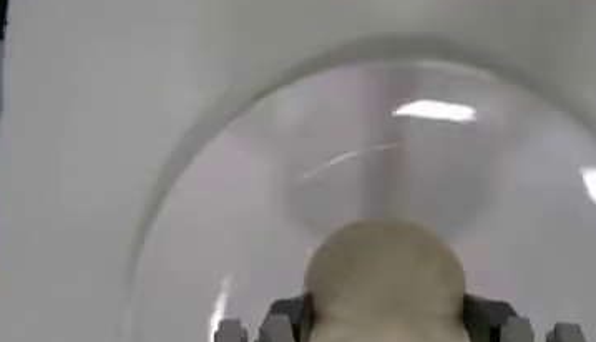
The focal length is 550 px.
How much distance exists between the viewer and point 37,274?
330 mm

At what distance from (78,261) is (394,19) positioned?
23.4 centimetres

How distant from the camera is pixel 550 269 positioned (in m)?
0.312

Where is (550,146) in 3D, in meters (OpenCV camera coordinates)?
(0.145, -0.014, 0.298)

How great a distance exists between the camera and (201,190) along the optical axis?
310 mm

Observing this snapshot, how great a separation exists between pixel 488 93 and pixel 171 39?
187mm

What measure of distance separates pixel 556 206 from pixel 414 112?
0.104 m

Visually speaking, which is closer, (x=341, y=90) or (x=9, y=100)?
(x=341, y=90)

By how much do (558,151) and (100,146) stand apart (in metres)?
0.266

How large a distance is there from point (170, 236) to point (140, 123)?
7.0 centimetres

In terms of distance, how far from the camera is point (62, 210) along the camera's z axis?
331 millimetres

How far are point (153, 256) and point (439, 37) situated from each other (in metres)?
0.209

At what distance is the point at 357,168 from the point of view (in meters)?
0.316

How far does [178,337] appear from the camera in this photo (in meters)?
0.317

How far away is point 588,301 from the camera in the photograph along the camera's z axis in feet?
1.011

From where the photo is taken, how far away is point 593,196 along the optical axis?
302mm

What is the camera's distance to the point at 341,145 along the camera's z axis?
0.313 meters

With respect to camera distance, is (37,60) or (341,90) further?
(37,60)

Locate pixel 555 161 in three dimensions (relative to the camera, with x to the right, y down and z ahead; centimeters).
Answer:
(15.0, -0.5, 30.1)

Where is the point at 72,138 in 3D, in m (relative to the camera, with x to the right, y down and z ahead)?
(-0.129, -0.019, 0.333)
